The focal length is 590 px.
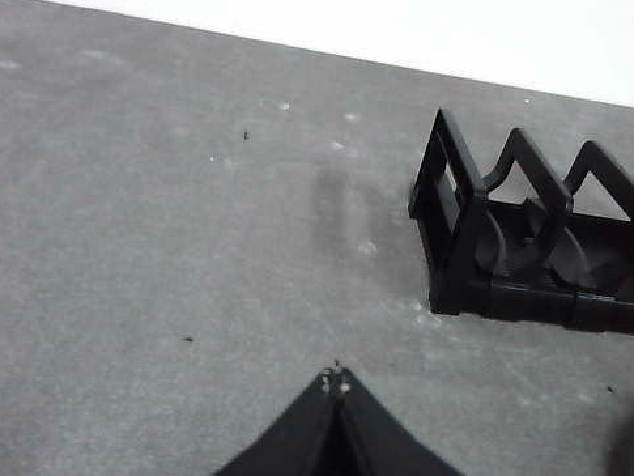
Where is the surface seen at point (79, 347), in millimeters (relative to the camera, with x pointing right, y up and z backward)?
(-107, -49, -270)

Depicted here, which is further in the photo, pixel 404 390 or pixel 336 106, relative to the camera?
pixel 336 106

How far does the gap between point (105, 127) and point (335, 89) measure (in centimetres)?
24.5

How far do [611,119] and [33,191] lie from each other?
23.99 inches

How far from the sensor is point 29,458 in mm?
221

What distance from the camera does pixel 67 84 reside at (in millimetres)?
503

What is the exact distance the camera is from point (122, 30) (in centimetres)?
64.1

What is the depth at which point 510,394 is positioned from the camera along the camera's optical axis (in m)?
0.288

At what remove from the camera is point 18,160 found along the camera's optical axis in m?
0.393

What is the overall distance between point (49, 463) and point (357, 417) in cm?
16.8

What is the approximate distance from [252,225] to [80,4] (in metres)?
0.456

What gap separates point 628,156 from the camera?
59.4cm

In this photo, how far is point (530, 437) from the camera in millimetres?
267

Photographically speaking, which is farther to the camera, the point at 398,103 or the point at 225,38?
the point at 225,38

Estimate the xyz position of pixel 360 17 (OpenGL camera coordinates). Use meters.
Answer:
(0.049, 0.249, -0.686)

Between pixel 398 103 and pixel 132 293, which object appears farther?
pixel 398 103

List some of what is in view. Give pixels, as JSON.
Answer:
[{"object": "rack", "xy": [561, 247]}]

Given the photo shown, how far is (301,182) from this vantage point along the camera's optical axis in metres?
0.433
